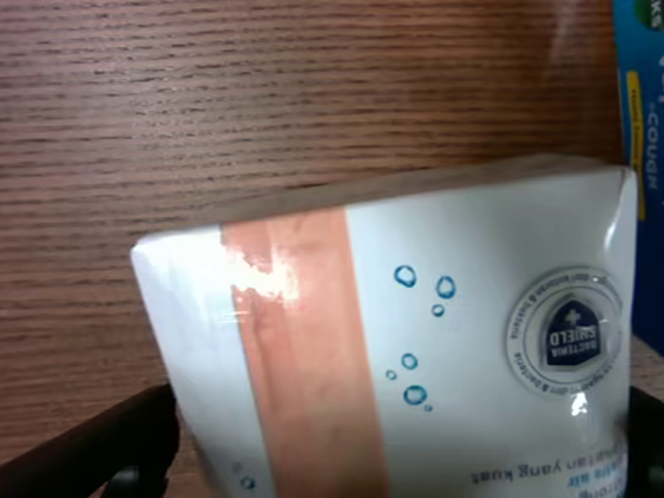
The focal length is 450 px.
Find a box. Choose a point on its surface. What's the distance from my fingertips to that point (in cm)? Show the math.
Where the fingertips would meet: at (393, 409), depth ≈ 9.5 cm
Box: at (390, 331), depth ≈ 7.0 cm
Ahead = object depth − fingertip depth = 7.0 − 9.5 = -2.5 cm
Right of the fingertips ≈ 0.0 cm
Down from the fingertips ≈ -2.1 cm
Straight-line distance = √(ahead² + right² + down²) = √((-2.5)² + 0.0² + (-2.1)²) = 3.3 cm
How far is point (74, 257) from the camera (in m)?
0.110
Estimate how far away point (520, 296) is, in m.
0.069
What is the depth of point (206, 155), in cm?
10.6
